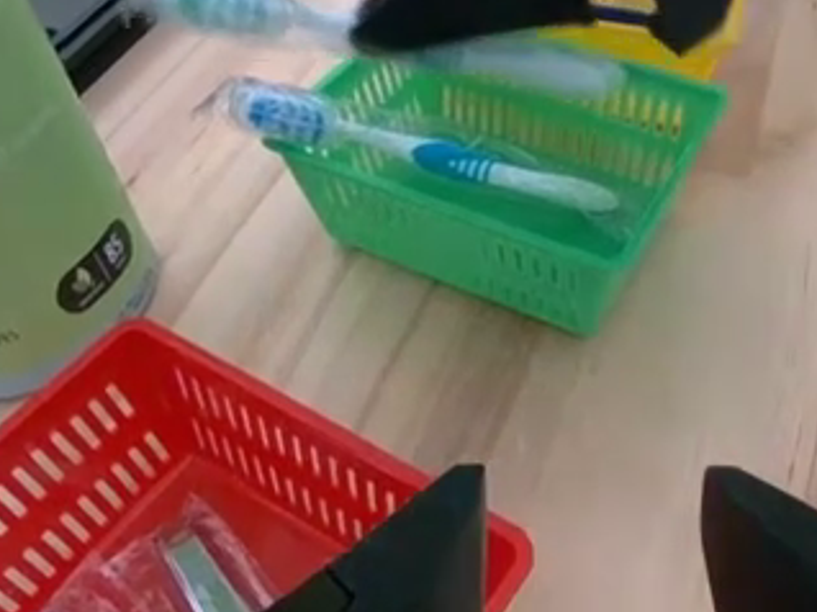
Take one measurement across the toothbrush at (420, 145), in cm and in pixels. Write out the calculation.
True size ≈ 15.9 cm
Opposite edges: (216, 97), (606, 189)
Size in pixels = √((606 − 216)² + (189 − 97)²) = 401 px
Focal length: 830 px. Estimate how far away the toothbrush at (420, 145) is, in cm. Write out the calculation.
Distance from the camera = focal length × true size / size in pixels = 830 × 15.9 / 401 = 32.9 cm
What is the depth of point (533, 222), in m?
0.363
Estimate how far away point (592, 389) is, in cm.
31.3
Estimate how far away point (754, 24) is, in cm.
46.5
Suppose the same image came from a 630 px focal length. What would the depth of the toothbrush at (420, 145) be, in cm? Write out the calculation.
Distance from the camera = focal length × true size / size in pixels = 630 × 15.9 / 401 = 25.0 cm
